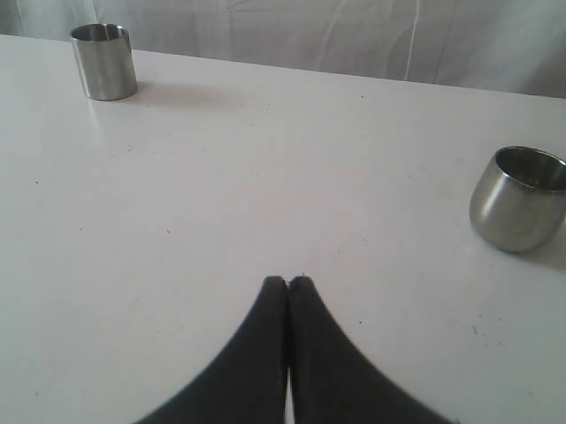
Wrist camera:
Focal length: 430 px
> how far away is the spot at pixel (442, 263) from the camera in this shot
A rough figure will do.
378 mm.
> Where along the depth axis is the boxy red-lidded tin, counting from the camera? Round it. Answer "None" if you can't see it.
None
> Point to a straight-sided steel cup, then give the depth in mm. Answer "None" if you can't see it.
(104, 62), 567 mm
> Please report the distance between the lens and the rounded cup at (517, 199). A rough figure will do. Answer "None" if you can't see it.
357 mm.
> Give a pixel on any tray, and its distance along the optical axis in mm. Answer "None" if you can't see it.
None
